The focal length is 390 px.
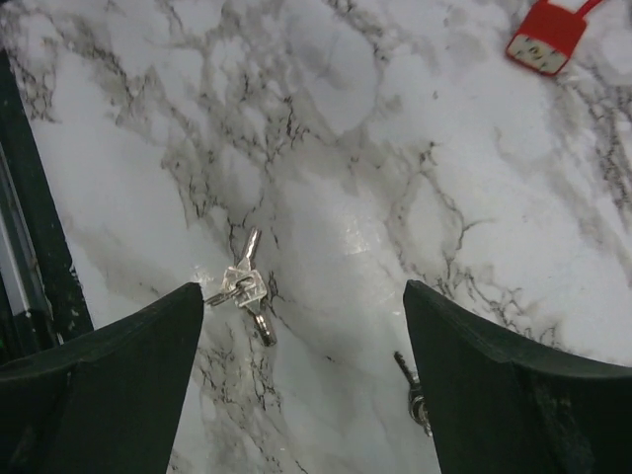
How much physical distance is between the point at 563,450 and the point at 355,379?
146mm

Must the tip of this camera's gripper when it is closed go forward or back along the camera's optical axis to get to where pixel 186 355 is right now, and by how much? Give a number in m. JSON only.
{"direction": "back", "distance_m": 0.019}

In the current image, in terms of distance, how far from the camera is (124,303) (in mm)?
218

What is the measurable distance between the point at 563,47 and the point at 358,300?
182 mm

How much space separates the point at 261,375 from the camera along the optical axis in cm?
20.2

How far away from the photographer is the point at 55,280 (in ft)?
0.752

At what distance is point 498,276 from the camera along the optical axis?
205mm

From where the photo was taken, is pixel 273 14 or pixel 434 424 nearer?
pixel 434 424

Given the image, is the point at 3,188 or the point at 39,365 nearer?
the point at 39,365

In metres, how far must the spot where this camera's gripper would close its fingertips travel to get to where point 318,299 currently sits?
0.062

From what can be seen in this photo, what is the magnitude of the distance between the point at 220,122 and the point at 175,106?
0.034 meters

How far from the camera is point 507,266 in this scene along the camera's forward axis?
206mm

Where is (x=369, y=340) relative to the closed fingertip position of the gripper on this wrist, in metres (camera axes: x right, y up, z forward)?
(0.033, -0.033, 0.053)

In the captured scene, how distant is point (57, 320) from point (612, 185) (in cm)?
32.6

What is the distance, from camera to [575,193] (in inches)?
8.39

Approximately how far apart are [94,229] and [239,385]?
0.128 metres

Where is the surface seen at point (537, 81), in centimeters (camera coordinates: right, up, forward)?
(13.3, 9.5, 23.2)

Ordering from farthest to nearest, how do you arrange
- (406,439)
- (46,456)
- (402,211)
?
(402,211) → (406,439) → (46,456)

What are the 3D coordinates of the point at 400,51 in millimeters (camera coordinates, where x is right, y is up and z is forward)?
(52, 119, 245)

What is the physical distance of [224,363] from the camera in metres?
0.205

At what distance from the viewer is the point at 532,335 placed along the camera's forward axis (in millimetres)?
196

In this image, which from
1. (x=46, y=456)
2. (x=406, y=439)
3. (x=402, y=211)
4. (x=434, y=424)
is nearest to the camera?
(x=46, y=456)

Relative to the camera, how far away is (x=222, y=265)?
0.219 metres

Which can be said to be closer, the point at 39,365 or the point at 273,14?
the point at 39,365

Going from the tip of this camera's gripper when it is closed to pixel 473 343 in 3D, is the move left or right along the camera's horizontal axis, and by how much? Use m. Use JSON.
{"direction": "right", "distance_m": 0.041}

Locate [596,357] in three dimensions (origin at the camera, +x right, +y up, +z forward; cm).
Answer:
(13.9, -5.9, 19.1)

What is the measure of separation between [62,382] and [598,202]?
0.249 meters
